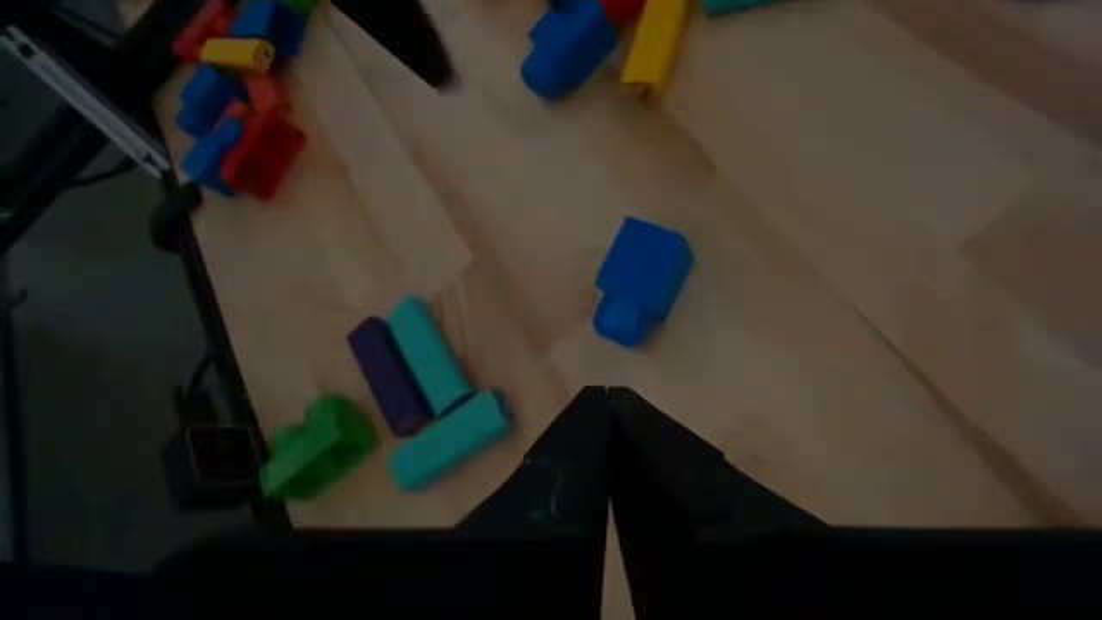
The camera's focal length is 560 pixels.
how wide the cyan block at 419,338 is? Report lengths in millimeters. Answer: 26 millimeters
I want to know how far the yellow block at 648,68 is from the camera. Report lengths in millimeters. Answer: 313 millimeters
